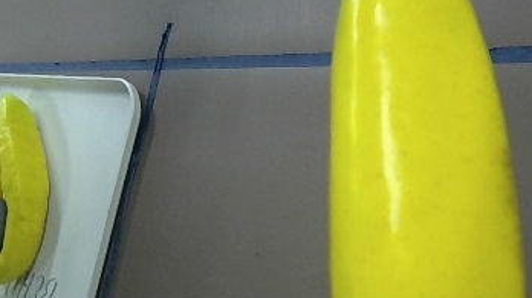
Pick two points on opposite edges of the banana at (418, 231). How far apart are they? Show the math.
Actual size ≈ 3.5 cm
Endpoints: (331, 235), (520, 228)
Apparent size = √((520 − 331)² + (235 − 228)²) = 189 px
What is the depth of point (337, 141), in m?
0.135
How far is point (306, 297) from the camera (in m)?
0.455
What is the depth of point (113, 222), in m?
0.589
